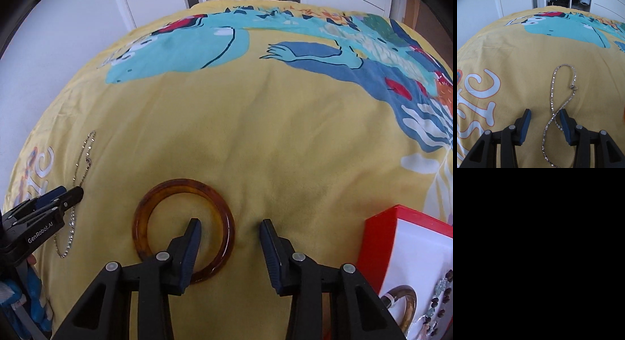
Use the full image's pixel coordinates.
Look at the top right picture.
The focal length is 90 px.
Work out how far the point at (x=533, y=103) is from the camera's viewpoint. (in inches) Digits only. 4.4
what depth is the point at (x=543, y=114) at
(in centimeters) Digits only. 10.4
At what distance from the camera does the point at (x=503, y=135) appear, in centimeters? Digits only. 6.0
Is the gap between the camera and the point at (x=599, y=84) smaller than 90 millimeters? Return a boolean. False
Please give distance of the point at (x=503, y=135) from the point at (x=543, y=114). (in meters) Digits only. 0.058
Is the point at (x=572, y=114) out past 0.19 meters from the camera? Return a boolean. False
